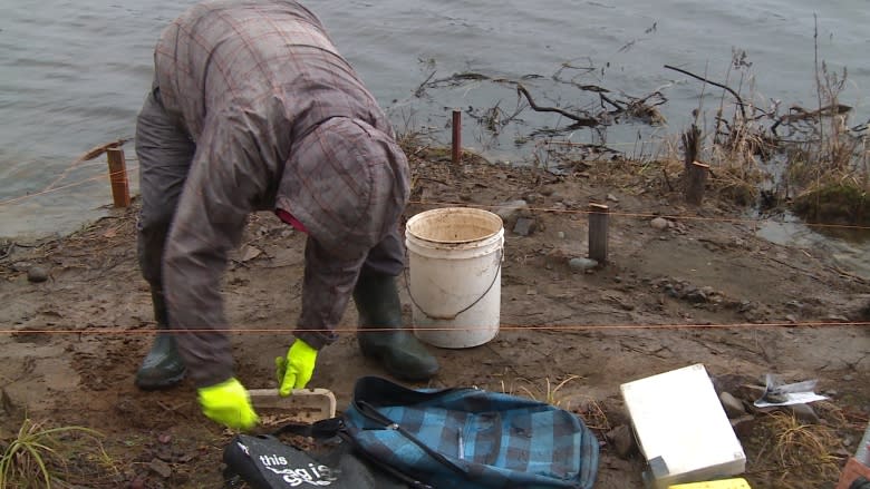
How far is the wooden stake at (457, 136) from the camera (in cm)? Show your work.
Opposite edges: (456, 109), (456, 164)
Real span ≈ 38.9 cm
Span in pixels = 164 − 109 = 55 px
Focal length ≈ 840 px
Distance from the camera = focal length × real span / span in pixels = 840 × 38.9 / 55 = 594.1 cm
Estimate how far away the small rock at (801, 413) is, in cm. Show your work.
Opposite edges: (787, 407), (819, 420)
Real span ≈ 12.4 cm
Span in pixels = √((819 − 787)² + (420 − 407)²) = 35 px
Distance from the camera = focal length × real span / span in pixels = 840 × 12.4 / 35 = 297.6 cm
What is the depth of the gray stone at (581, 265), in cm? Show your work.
Opposite edges: (568, 264), (598, 264)
Real span ≈ 15.7 cm
Span in pixels = 598 − 568 = 30 px
Distance from the camera = focal length × real span / span in pixels = 840 × 15.7 / 30 = 439.6 cm
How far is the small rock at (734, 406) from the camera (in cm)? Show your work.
Opposite edges: (725, 391), (739, 417)
Real span ≈ 10.8 cm
Span in pixels = √((739 − 725)² + (417 − 391)²) = 30 px
Distance from the camera = focal length × real span / span in pixels = 840 × 10.8 / 30 = 302.4 cm
